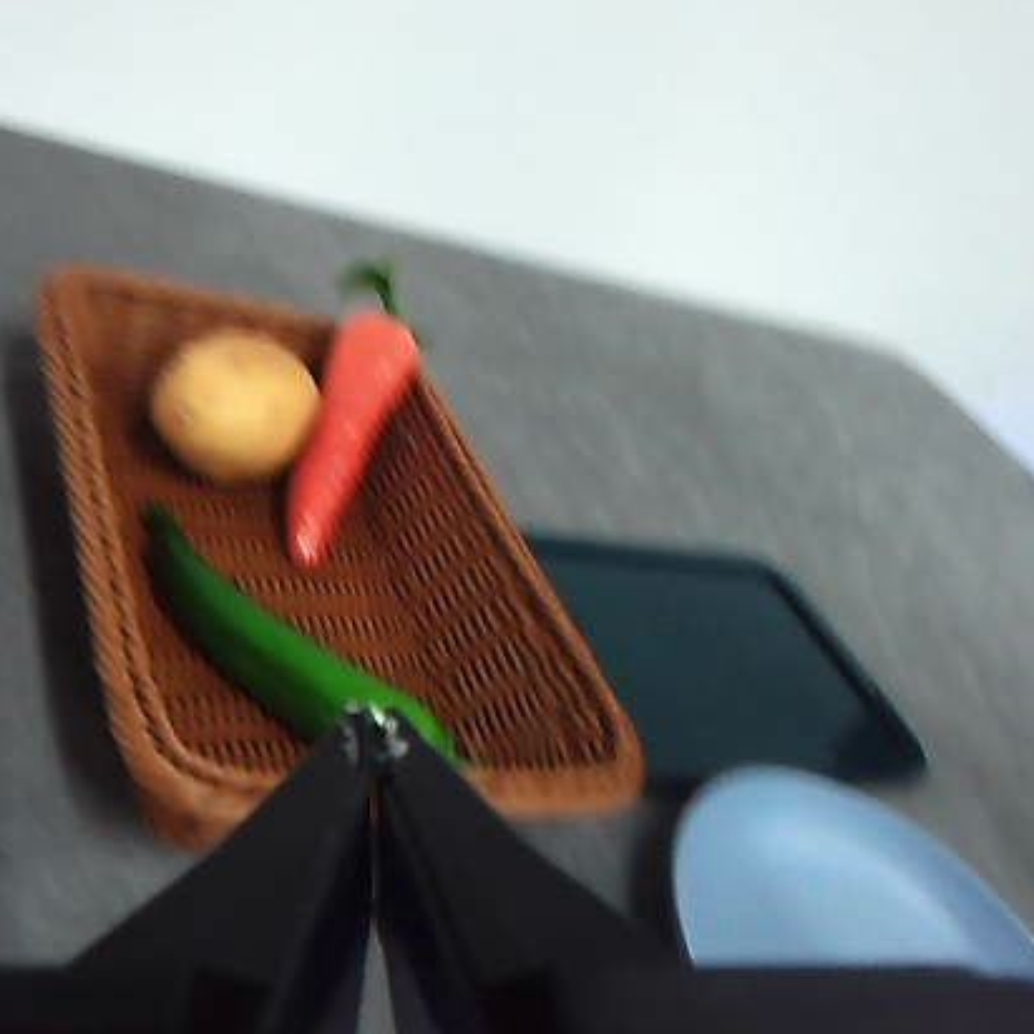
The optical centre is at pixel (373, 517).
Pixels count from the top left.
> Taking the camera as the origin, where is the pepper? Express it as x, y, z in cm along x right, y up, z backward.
[-3.8, -4.2, -41.2]
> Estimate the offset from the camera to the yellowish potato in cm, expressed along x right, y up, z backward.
[-5.8, 4.7, -47.2]
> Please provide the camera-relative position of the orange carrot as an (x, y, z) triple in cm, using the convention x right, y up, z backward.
[-1.0, 4.3, -51.6]
